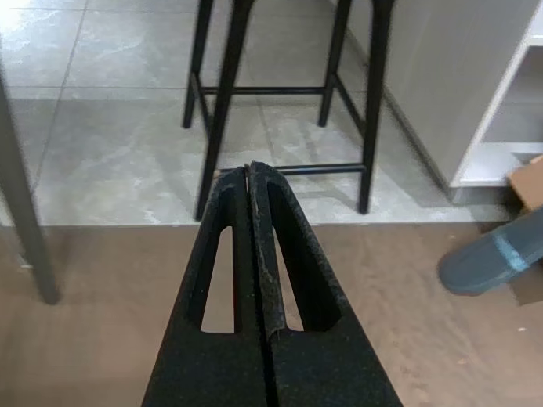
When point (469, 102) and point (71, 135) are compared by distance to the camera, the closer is point (469, 102).
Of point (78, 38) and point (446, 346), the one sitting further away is point (78, 38).
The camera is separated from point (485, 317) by 1.10 meters.
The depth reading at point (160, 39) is 1.81 meters.
